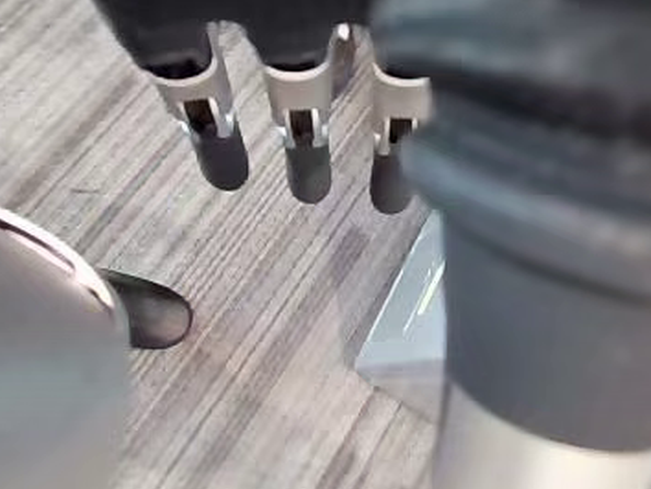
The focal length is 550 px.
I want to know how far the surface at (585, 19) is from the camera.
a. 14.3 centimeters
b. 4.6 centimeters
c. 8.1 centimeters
b.
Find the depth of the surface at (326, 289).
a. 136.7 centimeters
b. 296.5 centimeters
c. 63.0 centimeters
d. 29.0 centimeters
c.
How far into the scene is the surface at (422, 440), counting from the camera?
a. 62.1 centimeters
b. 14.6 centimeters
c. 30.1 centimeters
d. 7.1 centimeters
a.
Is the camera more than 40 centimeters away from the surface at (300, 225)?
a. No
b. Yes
b.
